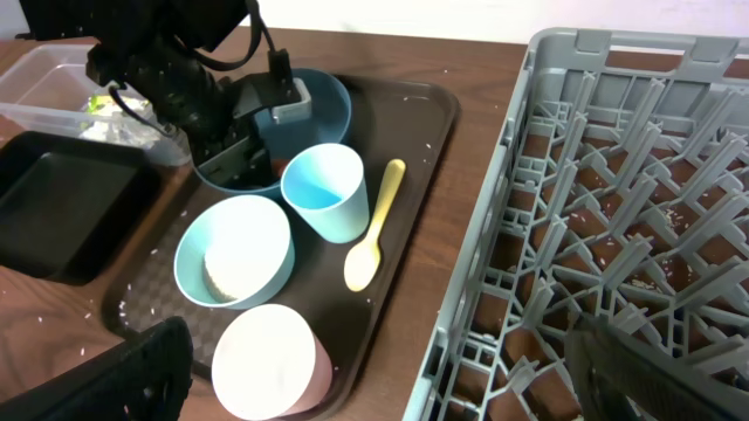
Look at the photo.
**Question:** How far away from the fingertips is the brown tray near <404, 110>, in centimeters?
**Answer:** 42.9 cm

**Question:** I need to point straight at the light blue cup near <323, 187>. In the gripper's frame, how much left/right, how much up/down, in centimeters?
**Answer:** left: 5.0 cm; down: 7.1 cm

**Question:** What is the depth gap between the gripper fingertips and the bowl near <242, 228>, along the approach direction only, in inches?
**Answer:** 11.5 in

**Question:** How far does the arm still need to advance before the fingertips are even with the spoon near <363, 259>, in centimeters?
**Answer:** 25.2 cm

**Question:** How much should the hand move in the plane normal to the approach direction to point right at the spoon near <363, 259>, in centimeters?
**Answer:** left: 0.9 cm; down: 13.1 cm

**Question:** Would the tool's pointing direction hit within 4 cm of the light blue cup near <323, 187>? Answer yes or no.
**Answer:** no

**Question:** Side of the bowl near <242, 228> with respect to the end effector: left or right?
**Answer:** left

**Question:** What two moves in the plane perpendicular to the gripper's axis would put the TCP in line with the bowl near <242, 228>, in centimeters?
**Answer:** left: 14.1 cm; down: 11.9 cm

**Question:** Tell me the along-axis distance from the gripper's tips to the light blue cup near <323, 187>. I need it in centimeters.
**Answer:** 29.1 cm

